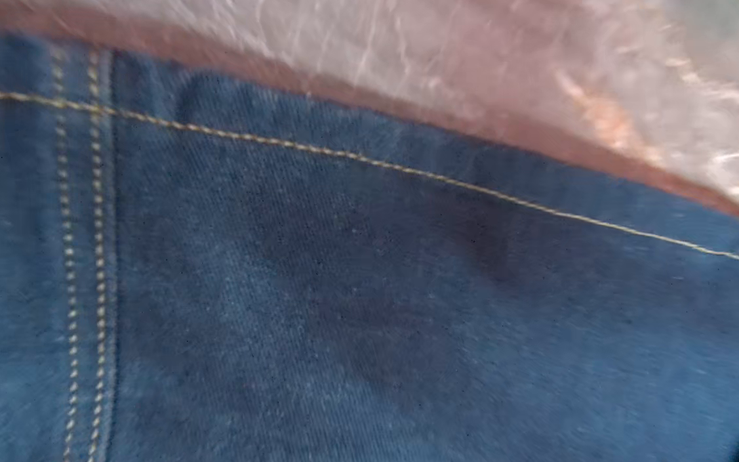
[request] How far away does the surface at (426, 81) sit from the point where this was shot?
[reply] 12.9 cm
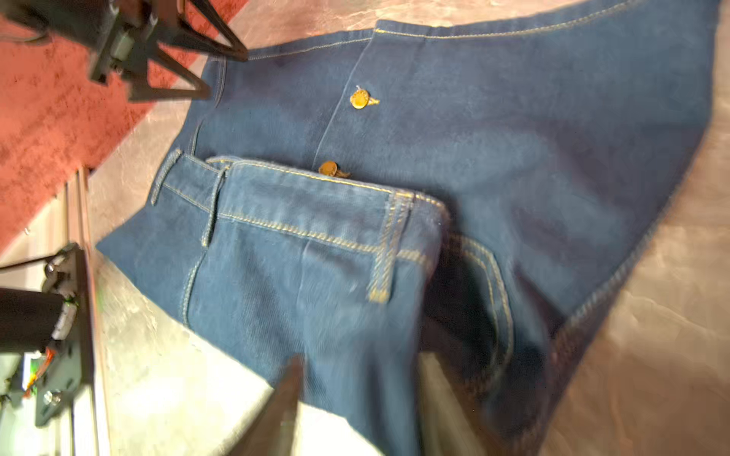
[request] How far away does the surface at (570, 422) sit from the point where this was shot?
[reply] 12.2 cm
